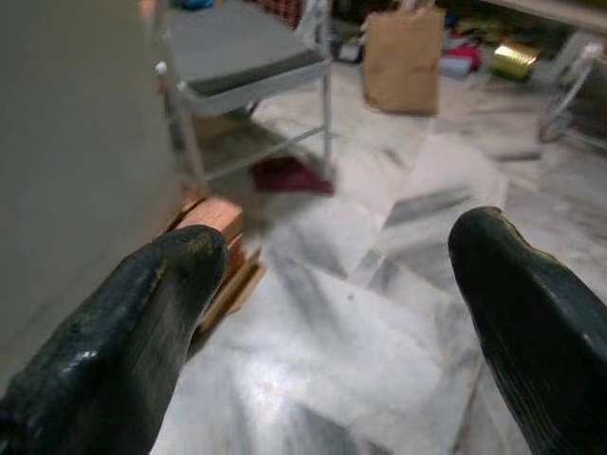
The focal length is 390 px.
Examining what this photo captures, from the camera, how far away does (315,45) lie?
0.931 metres

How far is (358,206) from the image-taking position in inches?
44.59

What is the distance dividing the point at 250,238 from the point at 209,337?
28.5 cm

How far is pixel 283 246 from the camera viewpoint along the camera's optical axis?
1.003m

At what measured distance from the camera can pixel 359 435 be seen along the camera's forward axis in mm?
733

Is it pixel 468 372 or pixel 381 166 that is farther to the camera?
pixel 381 166

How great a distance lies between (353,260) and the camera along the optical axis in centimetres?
99.7

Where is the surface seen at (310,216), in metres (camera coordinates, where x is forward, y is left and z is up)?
(1.084, -0.018, 0.017)

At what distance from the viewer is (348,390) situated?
0.786 meters

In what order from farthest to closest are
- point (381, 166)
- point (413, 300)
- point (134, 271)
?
point (381, 166), point (413, 300), point (134, 271)

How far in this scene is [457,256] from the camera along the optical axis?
0.326 feet

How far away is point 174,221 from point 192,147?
16.2 cm

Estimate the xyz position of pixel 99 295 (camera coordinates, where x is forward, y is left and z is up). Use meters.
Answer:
(0.064, 0.034, -0.012)

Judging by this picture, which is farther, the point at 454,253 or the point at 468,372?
the point at 468,372

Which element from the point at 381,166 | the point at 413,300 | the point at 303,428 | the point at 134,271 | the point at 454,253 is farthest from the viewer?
the point at 381,166

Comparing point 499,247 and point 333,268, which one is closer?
point 499,247

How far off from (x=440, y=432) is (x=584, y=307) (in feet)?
2.713

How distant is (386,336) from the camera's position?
870 mm

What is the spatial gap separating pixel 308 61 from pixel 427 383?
2.494 feet

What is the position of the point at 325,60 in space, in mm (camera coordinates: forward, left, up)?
(910, -51, 384)

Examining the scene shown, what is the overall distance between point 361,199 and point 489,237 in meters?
1.077

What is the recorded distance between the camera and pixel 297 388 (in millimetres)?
780

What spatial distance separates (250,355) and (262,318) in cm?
8.9
